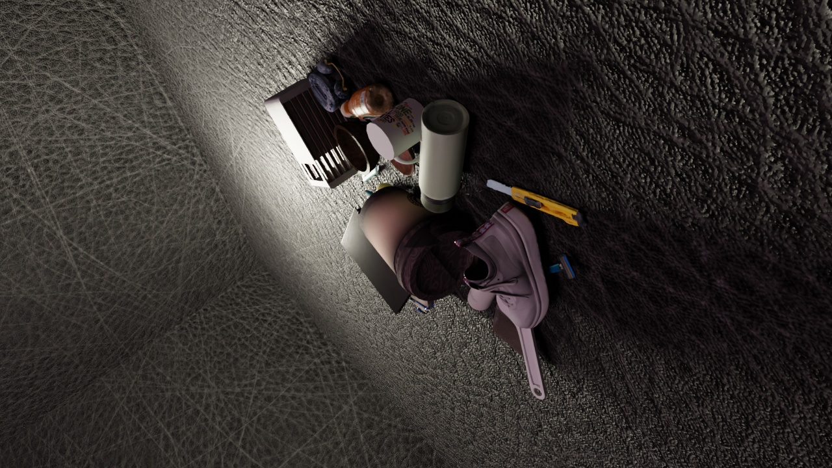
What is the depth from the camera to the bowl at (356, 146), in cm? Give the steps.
Edges: (345, 121), (368, 171)
Real span across the line of sight ≈ 11.7 cm
Apparent span = √((368 - 345)² + (171 - 121)²) = 55 px
Focal length ≈ 600 px
Depth = focal length · real span / apparent span = 600 · 11.7 / 55 = 127.6 cm
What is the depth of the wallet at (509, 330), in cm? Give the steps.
Edges: (495, 306), (521, 355)
Real span across the line of sight ≈ 11.8 cm
Apparent span = √((521 - 495)² + (355 - 306)²) = 55 px
Depth = focal length · real span / apparent span = 600 · 11.8 / 55 = 128.7 cm
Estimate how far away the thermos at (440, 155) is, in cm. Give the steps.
Edges: (446, 99), (440, 213)
Real span across the line of sight ≈ 19.5 cm
Apparent span = √((446 - 440)² + (213 - 99)²) = 114 px
Depth = focal length · real span / apparent span = 600 · 19.5 / 114 = 102.6 cm
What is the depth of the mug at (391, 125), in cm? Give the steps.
Edges: (370, 142), (423, 108)
Real span across the line of sight ≈ 11.2 cm
Apparent span = √((423 - 370)² + (142 - 108)²) = 63 px
Depth = focal length · real span / apparent span = 600 · 11.2 / 63 = 106.7 cm
